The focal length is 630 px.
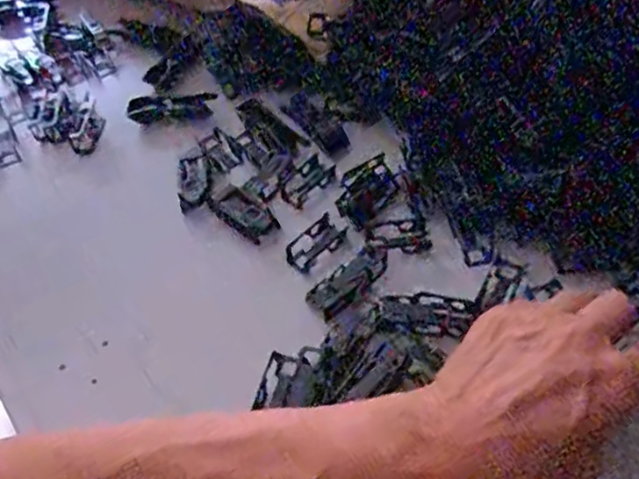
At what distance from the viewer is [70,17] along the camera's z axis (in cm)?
57.3

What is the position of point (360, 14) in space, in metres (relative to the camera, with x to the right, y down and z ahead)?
(0.030, -0.168, 0.472)

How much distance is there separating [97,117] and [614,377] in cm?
40.1

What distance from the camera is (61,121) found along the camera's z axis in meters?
0.491

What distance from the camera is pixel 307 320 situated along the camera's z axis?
364mm

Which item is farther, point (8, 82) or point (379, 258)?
point (8, 82)

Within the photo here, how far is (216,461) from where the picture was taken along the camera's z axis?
260mm

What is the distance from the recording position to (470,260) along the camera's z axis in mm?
382

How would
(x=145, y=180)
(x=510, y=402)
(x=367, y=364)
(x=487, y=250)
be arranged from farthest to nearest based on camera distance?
(x=145, y=180) > (x=487, y=250) > (x=367, y=364) > (x=510, y=402)

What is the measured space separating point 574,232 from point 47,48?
1.508 ft

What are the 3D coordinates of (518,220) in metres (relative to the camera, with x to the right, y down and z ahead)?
(0.120, -0.011, 0.384)

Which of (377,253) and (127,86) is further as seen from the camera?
(127,86)

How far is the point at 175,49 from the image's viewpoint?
519 millimetres

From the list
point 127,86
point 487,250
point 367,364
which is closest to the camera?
point 367,364

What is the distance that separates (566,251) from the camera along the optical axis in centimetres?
36.7

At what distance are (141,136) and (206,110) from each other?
5.3 cm

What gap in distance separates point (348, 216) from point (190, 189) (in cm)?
11.2

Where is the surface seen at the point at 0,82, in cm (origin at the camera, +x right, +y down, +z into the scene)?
(-27.6, -13.6, 55.0)

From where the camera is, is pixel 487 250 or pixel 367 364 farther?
pixel 487 250

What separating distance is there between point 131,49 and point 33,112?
0.329 ft

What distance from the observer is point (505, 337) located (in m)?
0.281

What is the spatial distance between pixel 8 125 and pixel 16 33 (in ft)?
0.426

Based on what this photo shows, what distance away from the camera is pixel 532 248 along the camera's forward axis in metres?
0.376
